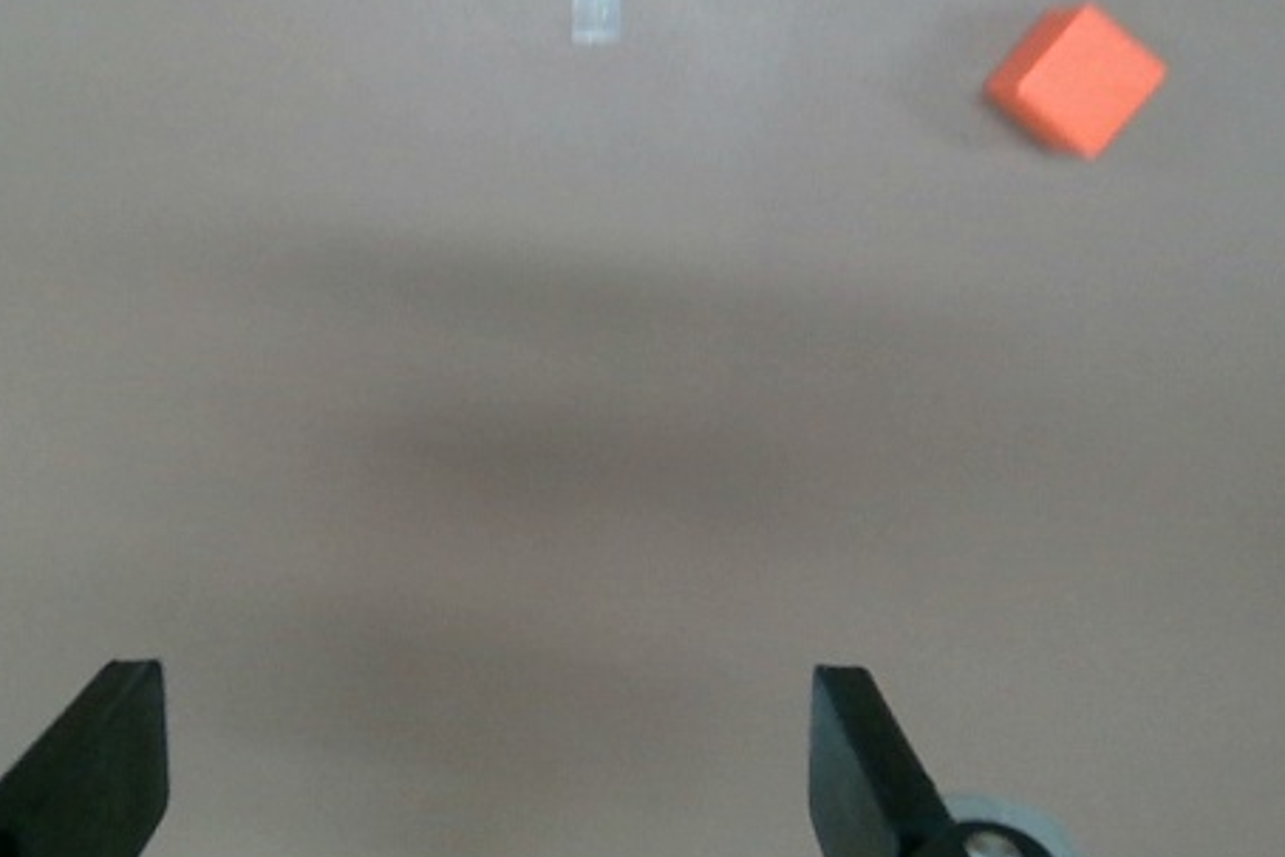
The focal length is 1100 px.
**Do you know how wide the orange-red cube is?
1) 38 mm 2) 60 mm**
2

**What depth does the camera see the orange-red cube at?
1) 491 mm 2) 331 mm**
1

